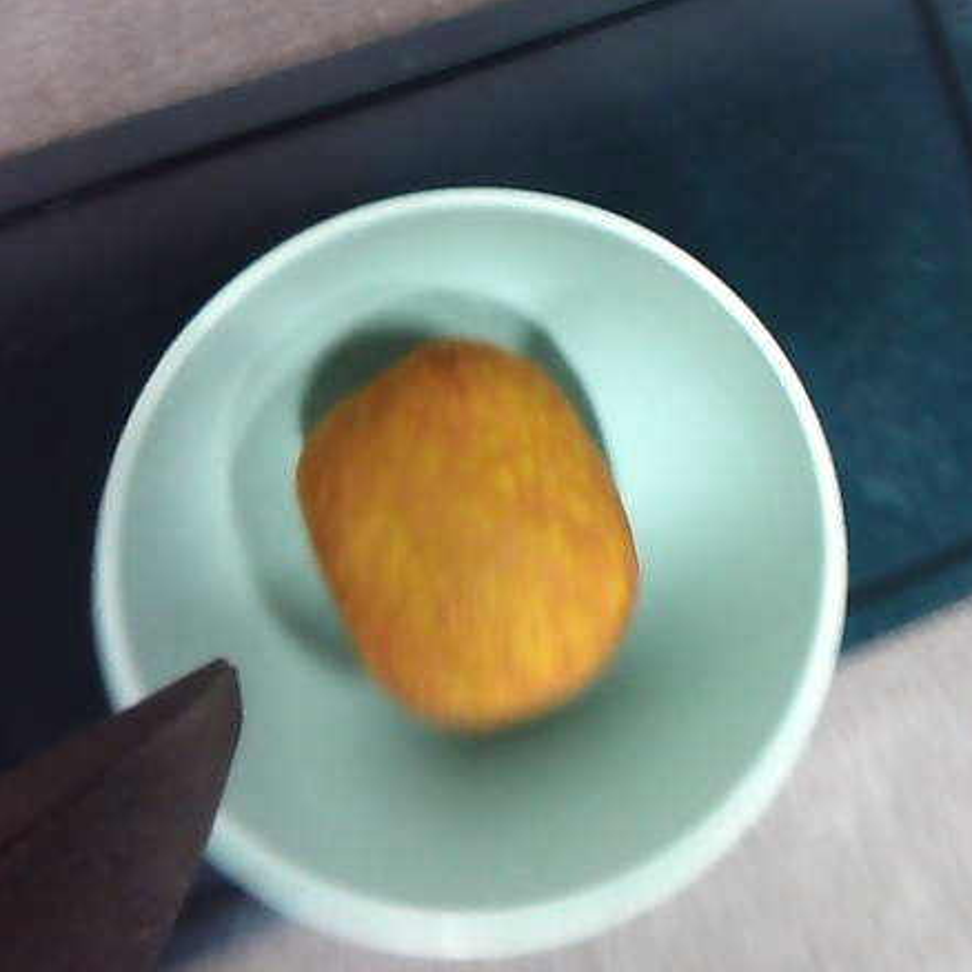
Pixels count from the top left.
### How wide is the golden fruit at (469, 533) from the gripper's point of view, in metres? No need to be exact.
Around 0.06 m.

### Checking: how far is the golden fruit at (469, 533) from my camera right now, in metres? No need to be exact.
Around 0.18 m.

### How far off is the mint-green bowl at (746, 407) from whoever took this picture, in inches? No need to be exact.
Around 7 in.

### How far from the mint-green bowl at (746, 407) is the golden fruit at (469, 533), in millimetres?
Around 57 mm.

